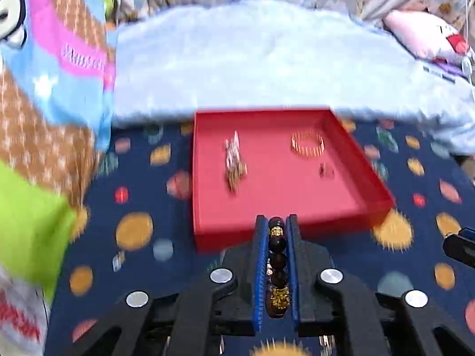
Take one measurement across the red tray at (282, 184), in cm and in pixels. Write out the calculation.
Physical span ≈ 26.0 cm
Opposite edges: (193, 182), (376, 174)
Apparent span = sqrt((376 - 193)^2 + (182 - 174)^2) = 183 px
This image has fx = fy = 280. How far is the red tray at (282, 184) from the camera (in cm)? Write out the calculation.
Depth = focal length * physical span / apparent span = 280 * 26.0 / 183 = 39.8 cm
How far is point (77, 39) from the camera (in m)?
0.468
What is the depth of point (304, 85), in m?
0.591
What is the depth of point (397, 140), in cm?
52.9
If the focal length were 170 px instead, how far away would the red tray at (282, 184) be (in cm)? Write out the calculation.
Depth = focal length * physical span / apparent span = 170 * 26.0 / 183 = 24.2 cm
